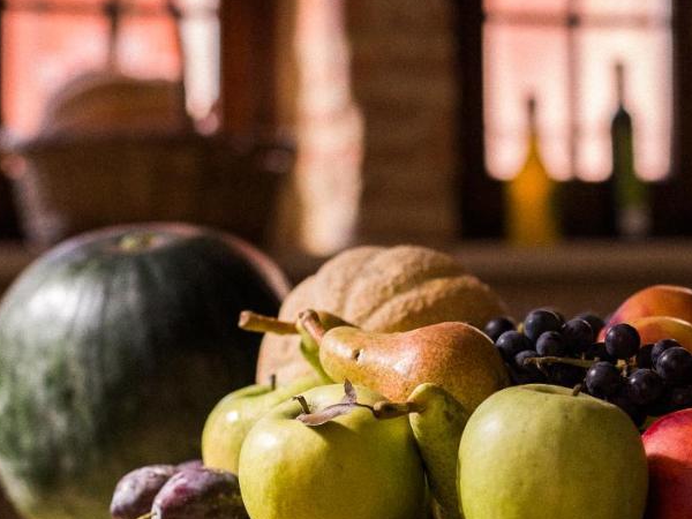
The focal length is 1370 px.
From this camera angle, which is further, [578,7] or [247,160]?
[578,7]

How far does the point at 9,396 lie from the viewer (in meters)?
1.39

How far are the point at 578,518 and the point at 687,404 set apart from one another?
0.58 ft

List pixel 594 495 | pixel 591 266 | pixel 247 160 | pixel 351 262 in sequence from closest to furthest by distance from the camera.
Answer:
1. pixel 594 495
2. pixel 351 262
3. pixel 247 160
4. pixel 591 266

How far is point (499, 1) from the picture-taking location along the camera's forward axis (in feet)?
10.7

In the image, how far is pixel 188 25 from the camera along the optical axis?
3.14m

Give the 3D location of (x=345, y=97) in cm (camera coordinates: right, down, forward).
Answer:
(0, -34, 289)

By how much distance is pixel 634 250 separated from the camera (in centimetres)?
291

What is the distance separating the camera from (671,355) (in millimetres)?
921

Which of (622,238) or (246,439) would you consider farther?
(622,238)

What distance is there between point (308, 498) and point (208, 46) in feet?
7.88

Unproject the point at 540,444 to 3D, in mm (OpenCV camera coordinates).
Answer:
(112, 107, 779)

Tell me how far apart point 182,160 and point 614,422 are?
5.21ft

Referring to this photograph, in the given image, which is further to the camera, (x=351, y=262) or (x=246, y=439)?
(x=351, y=262)

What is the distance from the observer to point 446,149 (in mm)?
2923

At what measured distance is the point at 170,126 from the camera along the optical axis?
2.33 metres

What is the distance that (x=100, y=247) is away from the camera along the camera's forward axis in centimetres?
146

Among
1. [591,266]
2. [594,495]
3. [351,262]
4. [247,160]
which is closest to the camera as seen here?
[594,495]

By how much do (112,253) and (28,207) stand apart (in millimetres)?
1132

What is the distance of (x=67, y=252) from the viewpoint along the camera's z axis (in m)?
1.49

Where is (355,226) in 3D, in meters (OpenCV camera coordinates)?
(0.02, -0.07, 2.85)

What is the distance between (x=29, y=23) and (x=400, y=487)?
7.89 feet

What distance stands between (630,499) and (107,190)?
164 centimetres
